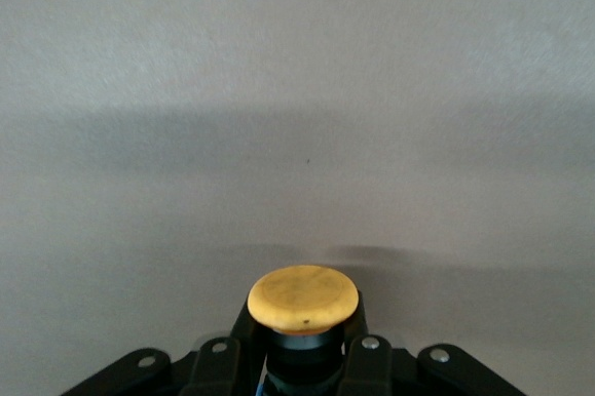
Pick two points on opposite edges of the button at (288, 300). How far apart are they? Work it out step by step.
True span ~ 3.9 cm
Edges: (247, 300), (359, 300)
Span in the image = 359 - 247 = 112 px
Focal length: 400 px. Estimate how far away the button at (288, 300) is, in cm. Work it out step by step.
Depth = focal length * true span / span in the image = 400 * 3.9 / 112 = 13.9 cm
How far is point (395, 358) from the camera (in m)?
0.117
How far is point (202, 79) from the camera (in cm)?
17.0
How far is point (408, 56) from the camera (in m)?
0.163
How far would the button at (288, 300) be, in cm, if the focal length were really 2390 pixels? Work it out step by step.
Depth = focal length * true span / span in the image = 2390 * 3.9 / 112 = 83.2 cm
